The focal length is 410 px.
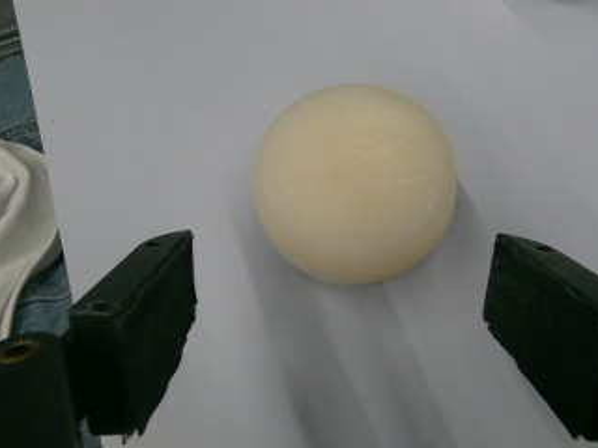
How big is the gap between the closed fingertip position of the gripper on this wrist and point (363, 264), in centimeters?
1.5

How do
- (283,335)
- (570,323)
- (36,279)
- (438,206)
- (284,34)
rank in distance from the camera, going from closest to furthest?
(570,323) < (438,206) < (283,335) < (284,34) < (36,279)

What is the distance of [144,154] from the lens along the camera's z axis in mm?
175

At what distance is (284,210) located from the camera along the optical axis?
4.87 inches

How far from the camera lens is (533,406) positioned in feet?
0.423

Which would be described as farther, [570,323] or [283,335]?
[283,335]

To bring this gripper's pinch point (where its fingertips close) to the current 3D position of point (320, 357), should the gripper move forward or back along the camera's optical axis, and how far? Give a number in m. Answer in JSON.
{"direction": "forward", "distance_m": 0.028}

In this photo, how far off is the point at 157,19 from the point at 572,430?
223 millimetres

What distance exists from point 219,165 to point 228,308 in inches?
2.36

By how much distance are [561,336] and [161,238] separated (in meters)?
0.081

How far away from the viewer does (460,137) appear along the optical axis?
16.3cm

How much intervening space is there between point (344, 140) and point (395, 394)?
85 mm

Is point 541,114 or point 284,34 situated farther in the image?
point 284,34

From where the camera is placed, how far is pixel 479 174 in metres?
0.157

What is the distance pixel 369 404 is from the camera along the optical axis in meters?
0.134

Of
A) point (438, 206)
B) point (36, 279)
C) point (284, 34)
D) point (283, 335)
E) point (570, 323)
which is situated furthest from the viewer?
point (36, 279)

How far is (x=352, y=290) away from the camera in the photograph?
14.7 centimetres

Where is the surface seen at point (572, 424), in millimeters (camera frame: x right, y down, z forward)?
(47, 34, 69)

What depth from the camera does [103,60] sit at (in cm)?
19.5

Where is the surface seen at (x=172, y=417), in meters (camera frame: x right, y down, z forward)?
(-0.043, 0.066, 0.139)

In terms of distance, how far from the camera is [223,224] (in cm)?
16.1

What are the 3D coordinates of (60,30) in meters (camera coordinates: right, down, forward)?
(-0.120, -0.098, 0.204)

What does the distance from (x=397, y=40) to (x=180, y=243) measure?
0.145 meters

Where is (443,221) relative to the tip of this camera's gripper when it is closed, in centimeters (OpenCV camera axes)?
(3.5, -0.7, 1.0)

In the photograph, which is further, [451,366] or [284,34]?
[284,34]

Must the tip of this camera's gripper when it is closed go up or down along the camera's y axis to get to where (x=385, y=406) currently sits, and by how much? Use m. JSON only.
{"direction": "down", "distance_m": 0.054}

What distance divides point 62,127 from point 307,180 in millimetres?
129
